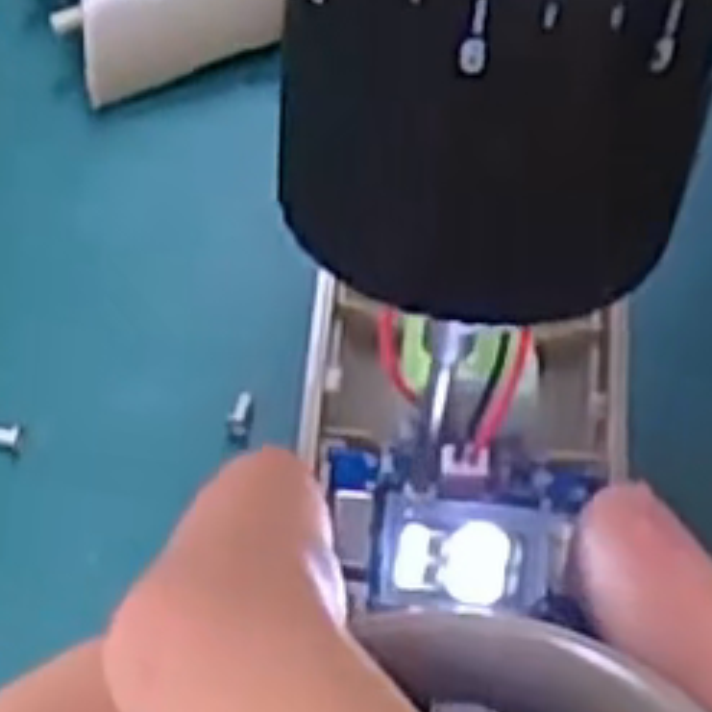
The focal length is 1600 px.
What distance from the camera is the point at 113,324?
0.213 meters

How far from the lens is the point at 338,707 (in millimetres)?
108

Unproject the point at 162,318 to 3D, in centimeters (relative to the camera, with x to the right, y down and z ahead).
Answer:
(-2.6, -0.5, 21.3)

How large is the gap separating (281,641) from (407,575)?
1.69 inches

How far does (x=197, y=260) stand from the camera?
217 mm

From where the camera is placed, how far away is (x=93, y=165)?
0.738 ft

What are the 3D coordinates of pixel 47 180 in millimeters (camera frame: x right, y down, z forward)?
(-43, -24, 224)

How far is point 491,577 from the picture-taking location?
0.153 m

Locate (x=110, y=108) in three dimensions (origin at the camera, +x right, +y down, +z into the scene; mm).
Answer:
(-35, -35, 230)

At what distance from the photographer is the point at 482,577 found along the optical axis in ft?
0.500

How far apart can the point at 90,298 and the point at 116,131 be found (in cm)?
2.7

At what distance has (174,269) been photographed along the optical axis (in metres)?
0.217

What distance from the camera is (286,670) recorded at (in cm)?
10.9

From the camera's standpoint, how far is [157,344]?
0.693ft
